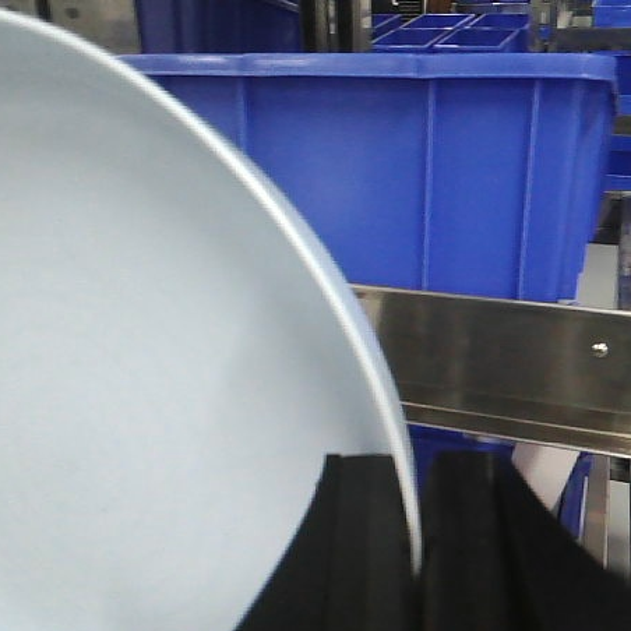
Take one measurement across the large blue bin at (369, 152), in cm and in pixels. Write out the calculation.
Physical size ≈ 14.7 cm
Edges: (369, 53), (369, 284)
Size in pixels = 284 - 53 = 231 px
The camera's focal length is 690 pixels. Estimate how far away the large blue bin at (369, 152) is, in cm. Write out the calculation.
Depth = focal length · physical size / size in pixels = 690 · 14.7 / 231 = 43.9 cm
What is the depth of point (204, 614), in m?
0.154
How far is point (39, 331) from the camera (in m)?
0.151
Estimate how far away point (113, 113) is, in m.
0.122
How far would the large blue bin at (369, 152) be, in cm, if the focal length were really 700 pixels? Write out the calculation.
Depth = focal length · physical size / size in pixels = 700 · 14.7 / 231 = 44.5 cm
